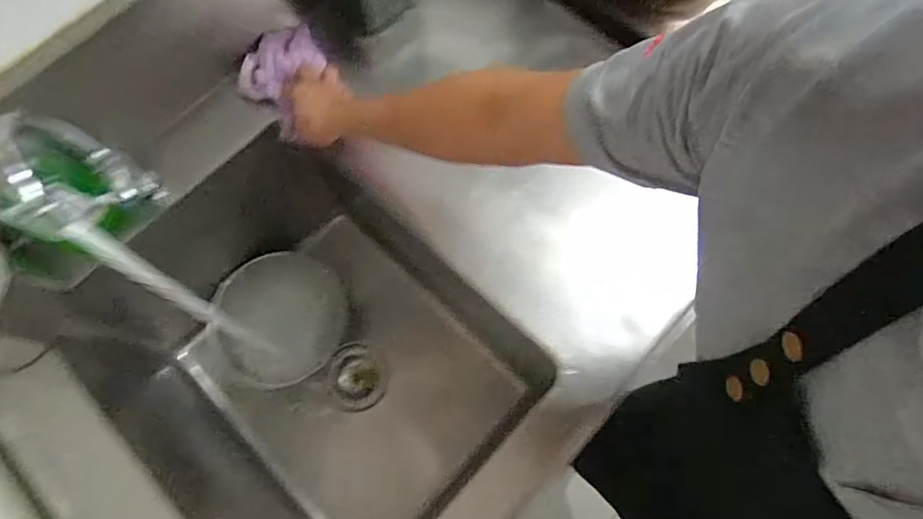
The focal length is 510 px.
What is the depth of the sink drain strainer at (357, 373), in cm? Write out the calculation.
Edge pixels: (357, 342), (357, 412)
True size ≈ 12.3 cm
Apparent size = 412 - 342 = 70 px
Distance = focal length · true size / apparent size = 510 · 12.3 / 70 = 89.6 cm
